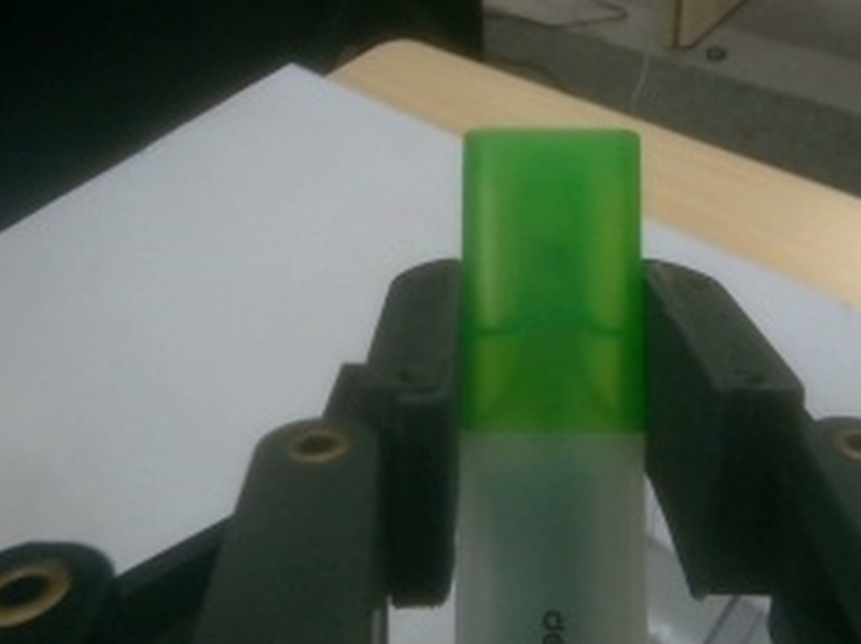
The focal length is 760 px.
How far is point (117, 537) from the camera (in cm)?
29.0
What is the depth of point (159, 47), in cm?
108.9
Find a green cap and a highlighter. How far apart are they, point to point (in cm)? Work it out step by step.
Green cap: pixel (551, 208), depth: about 8.2 cm
Highlighter: pixel (551, 610), depth: about 7.9 cm
Difference in the image plane: about 4.2 cm
Depth difference = 8.2 - 7.9 = 0.3 cm
Distance = sqrt(difference in the image plane^2 + depth difference^2) = sqrt(4.2^2 + 0.3^2) = 4.2 cm
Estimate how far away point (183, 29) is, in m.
1.119
